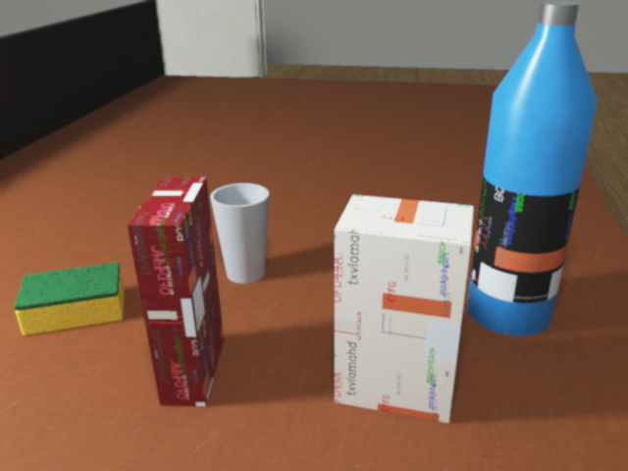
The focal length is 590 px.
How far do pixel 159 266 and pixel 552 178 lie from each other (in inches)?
13.51

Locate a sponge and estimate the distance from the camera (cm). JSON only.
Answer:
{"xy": [70, 298], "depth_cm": 60.4}

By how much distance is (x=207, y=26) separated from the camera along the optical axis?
2.212 m

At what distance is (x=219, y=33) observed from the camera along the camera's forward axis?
2233mm

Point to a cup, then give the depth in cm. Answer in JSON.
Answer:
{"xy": [242, 230], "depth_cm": 65.4}

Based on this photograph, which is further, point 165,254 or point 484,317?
point 484,317

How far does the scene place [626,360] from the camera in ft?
1.840

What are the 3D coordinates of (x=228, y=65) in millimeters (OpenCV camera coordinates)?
(-335, -663, 2293)

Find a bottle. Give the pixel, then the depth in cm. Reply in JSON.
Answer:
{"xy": [532, 179], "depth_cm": 52.0}

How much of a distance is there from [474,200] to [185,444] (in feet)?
1.915

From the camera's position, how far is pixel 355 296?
46.0 cm

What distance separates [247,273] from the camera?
68.7 cm

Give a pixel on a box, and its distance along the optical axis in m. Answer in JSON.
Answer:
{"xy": [179, 288], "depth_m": 0.459}

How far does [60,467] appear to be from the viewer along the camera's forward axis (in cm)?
45.9

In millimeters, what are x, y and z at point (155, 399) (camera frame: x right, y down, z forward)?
(-141, 146, 524)

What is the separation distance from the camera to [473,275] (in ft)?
2.006

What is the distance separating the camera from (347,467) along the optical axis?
455 mm

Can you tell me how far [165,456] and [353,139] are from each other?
803 mm

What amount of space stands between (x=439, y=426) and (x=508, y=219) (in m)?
0.198

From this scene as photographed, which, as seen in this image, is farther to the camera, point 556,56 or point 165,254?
point 556,56

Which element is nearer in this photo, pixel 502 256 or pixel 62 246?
pixel 502 256
